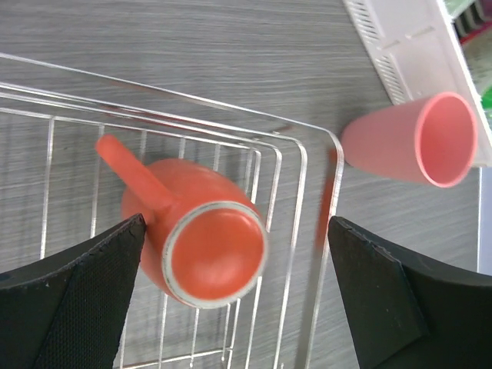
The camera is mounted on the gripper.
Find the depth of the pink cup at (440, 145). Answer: ~28.3 centimetres.
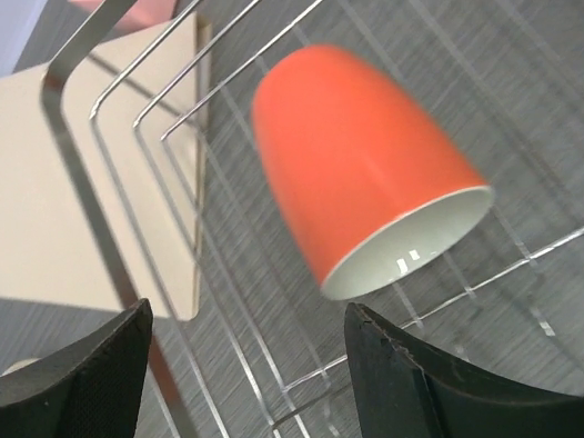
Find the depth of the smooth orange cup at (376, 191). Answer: ~16.1 centimetres.
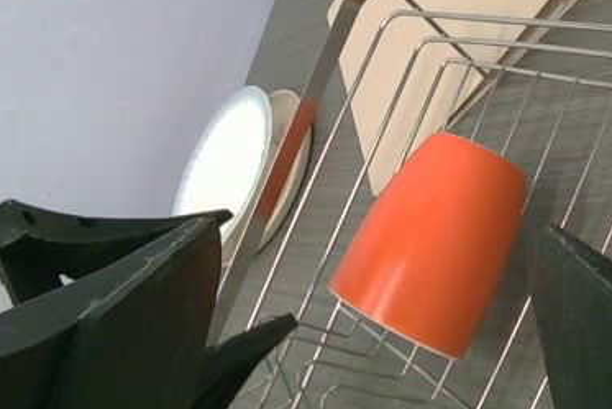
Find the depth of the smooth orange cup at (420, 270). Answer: ~31.3 centimetres.
